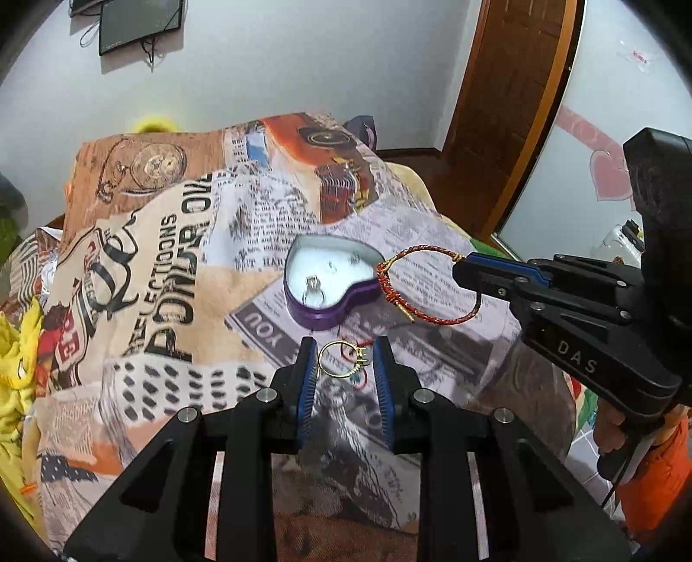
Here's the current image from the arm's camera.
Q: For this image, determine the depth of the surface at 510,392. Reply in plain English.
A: Close to 7.5in.
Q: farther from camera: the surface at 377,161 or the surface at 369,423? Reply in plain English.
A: Farther: the surface at 377,161
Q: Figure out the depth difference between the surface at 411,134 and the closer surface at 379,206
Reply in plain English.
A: 56.5in farther.
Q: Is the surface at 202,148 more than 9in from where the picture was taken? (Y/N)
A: Y
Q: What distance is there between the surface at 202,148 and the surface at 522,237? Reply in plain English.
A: Straight line: 52.0in.
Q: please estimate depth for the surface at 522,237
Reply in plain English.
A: Maybe 41.8in.
